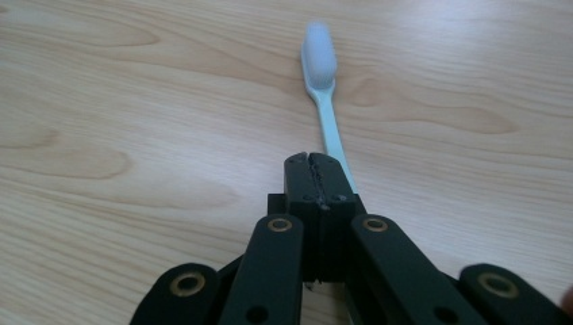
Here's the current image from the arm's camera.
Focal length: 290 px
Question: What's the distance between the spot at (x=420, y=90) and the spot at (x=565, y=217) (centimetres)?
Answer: 6.8 cm.

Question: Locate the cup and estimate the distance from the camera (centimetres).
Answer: The camera can't see the cup from here.

